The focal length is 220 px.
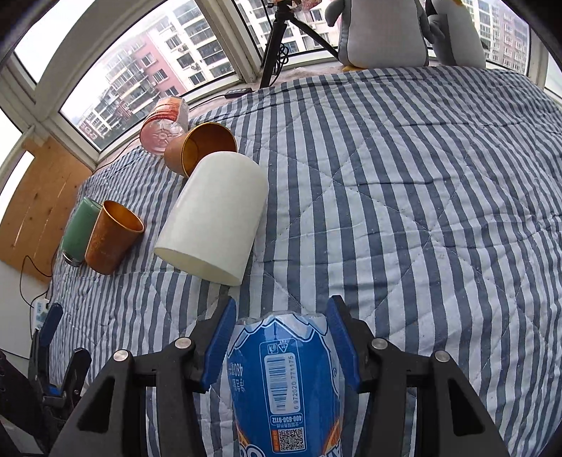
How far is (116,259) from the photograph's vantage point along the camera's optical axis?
0.771 feet

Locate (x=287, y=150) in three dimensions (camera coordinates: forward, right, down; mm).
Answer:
(242, 7, -89)

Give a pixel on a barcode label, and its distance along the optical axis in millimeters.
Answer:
(284, 389), 77 millimeters

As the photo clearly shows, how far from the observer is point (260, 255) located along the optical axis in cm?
18.7

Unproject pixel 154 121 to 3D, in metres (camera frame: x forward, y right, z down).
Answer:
(0.284, -0.204, -0.178)

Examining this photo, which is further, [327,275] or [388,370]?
[327,275]

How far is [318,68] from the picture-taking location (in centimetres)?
36.6

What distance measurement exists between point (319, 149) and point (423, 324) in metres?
0.20

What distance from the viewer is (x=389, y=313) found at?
0.432 feet

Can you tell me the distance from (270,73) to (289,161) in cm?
22.8

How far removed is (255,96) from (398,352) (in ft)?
1.31

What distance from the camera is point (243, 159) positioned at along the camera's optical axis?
17.0cm

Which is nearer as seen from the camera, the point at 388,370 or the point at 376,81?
the point at 388,370

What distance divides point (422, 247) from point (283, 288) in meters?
0.11

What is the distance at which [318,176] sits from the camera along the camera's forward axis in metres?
0.21

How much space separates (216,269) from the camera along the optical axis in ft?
0.45

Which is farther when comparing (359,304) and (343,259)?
(343,259)

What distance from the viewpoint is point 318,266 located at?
0.545 ft
